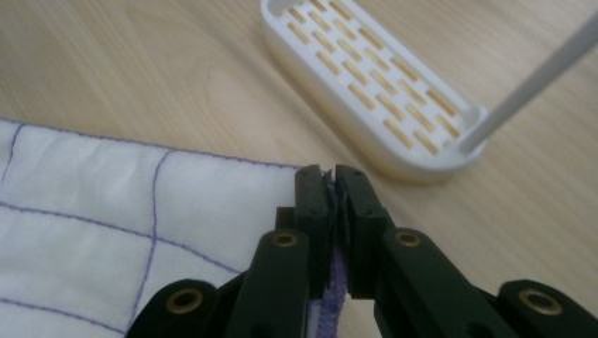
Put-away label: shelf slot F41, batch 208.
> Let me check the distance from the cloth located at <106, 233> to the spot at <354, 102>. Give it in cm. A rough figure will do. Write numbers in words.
Fifteen centimetres.
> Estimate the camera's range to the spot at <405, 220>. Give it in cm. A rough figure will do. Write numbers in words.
Seventeen centimetres.
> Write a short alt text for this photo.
A black gripper pinches the corner of a white cloth with purple lines on a wooden table, near a slotted white plastic object.
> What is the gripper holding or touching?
It is gripping the corner of a white cloth with purple lines.
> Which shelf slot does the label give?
The label gives shelf slot F41.
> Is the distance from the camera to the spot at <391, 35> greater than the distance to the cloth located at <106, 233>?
Yes.
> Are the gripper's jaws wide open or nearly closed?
Nearly closed
